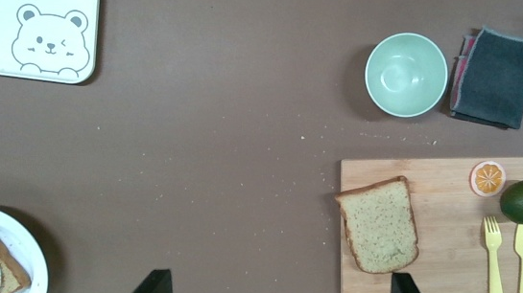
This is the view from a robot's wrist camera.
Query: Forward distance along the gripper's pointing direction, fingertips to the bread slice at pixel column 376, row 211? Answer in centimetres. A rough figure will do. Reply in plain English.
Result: Close to 40 centimetres.
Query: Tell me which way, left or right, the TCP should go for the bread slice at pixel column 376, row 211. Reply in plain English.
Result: The answer is right.
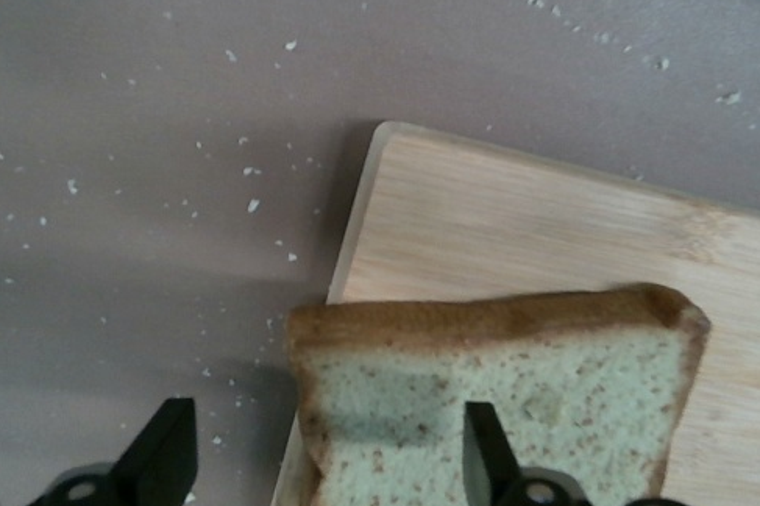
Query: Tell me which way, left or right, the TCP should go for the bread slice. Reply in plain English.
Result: The answer is right.
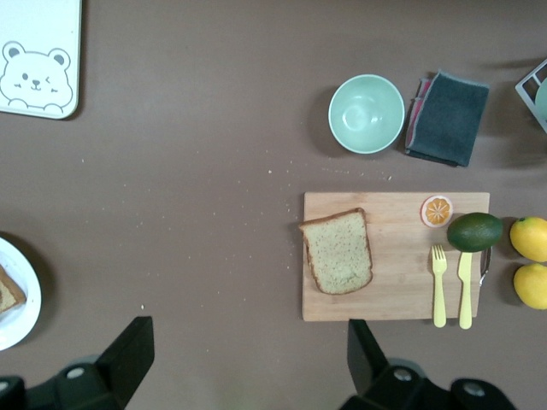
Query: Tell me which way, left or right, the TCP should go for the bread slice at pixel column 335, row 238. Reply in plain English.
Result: The answer is right.
